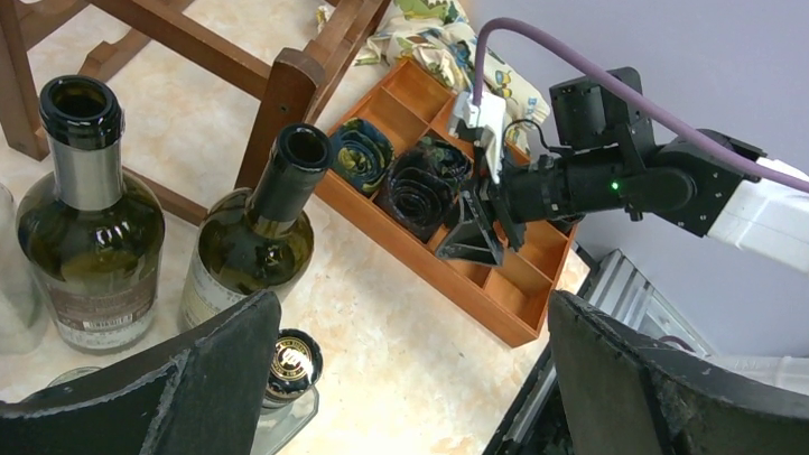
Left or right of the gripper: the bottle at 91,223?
Left.
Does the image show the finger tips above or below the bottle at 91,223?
Below.
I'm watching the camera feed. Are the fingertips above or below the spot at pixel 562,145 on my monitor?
Below.
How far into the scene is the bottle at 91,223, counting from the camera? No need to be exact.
~0.25 m.
